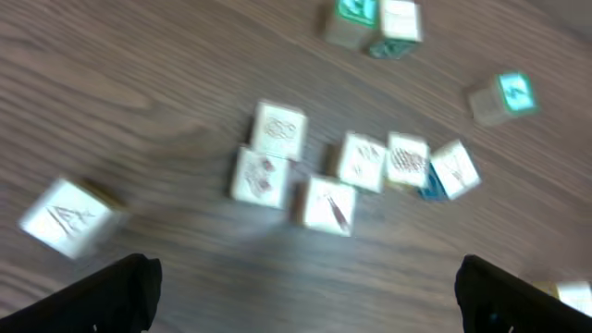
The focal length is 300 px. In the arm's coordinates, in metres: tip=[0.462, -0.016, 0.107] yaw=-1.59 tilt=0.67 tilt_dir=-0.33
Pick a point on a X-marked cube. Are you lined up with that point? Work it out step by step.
X-marked cube: at (358, 166)
Going straight down, the gripper lands at: (256, 246)
Error right in the image ≈ 0.061 m
Error up in the image ≈ 0.053 m
Image right, in the arm's axes = (cos(yaw), sin(yaw)) = (cos(-1.59), sin(-1.59)) = (-0.019, -1.000)
Image up, in the arm's axes = (-sin(yaw), cos(yaw)) = (1.000, -0.019)
Move = error right × image right + error up × image up = 0.061 × (-0.019, -1.000) + 0.053 × (1.000, -0.019) = (0.052, -0.062) m
Target = tip + move = (0.462, -0.016) + (0.052, -0.062) = (0.514, -0.078) m
Length of the move = √(0.052² + (-0.062)²) = 0.081 m
Lined up (within 0.02 m)? 0.081 ≥ 0.02, so no
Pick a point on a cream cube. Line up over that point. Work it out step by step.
Cream cube: at (257, 189)
Going straight down, the gripper lands at: (256, 246)
Error right in the image ≈ -0.004 m
Error up in the image ≈ 0.036 m
Image right, in the arm's axes = (cos(yaw), sin(yaw)) = (cos(-1.59), sin(-1.59)) = (-0.019, -1.000)
Image up, in the arm's axes = (-sin(yaw), cos(yaw)) = (1.000, -0.019)
Move = error right × image right + error up × image up = -0.004 × (-0.019, -1.000) + 0.036 × (1.000, -0.019) = (0.036, 0.003) m
Target = tip + move = (0.462, -0.016) + (0.036, 0.003) = (0.498, -0.013) m
Length of the move = √(0.036² + 0.003²) = 0.036 m
Lined up already (within 0.02 m)? 0.036 ≥ 0.02, so no
